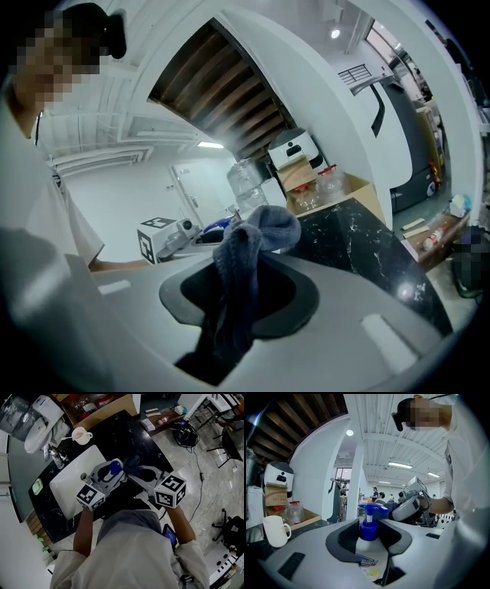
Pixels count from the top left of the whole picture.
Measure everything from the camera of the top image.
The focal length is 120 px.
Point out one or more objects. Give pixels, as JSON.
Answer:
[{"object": "dark blue-grey cloth", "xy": [243, 251]}]

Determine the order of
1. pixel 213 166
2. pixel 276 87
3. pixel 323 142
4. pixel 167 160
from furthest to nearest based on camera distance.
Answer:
pixel 213 166 > pixel 167 160 > pixel 276 87 > pixel 323 142

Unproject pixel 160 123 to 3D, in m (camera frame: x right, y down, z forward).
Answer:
(-1.513, -1.278, 1.689)

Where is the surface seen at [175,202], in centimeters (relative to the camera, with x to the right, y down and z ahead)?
(-147.2, 21.3, 229.1)

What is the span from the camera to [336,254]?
0.648 feet

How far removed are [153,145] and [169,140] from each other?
1.135 feet

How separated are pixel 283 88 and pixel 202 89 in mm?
1102

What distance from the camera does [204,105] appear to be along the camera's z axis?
1.430 metres

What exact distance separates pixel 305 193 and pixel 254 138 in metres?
1.629

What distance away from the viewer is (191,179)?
2.846 metres

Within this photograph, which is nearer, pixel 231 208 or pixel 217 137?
pixel 231 208

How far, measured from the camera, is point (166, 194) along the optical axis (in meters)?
2.196

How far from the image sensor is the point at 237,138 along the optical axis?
206.3 centimetres

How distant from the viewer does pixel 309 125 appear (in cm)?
116.0

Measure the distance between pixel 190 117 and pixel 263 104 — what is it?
1.195 meters

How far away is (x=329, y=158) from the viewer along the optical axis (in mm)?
1073

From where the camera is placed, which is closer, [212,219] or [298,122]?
[298,122]

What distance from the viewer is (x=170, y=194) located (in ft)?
7.447
